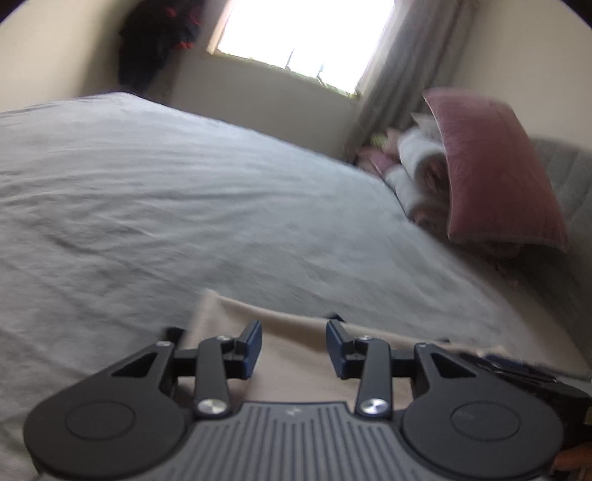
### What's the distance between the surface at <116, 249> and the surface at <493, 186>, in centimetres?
78.6 centimetres

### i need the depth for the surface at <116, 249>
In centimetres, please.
22.3 centimetres

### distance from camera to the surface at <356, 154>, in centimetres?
200.6 centimetres

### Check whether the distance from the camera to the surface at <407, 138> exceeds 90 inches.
no

